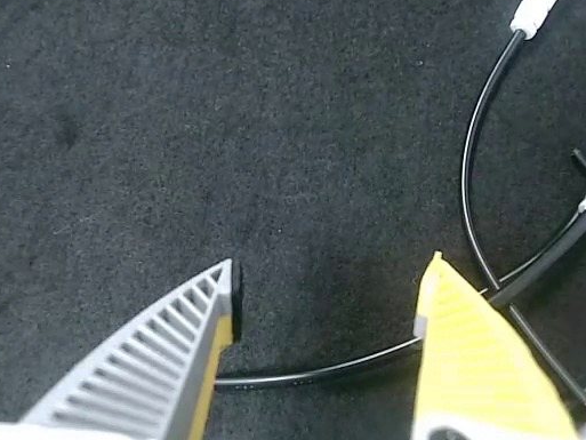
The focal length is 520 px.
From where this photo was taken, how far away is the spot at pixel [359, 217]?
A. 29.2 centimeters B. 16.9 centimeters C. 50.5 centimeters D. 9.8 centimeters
B
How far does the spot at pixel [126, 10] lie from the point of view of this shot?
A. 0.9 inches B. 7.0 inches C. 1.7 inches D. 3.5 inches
B
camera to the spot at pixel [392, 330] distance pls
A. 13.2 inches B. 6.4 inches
B
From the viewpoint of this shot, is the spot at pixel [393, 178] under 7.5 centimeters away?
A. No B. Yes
A
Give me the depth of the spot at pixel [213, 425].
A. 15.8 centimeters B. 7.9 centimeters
A
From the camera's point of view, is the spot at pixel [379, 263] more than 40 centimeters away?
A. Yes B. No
B
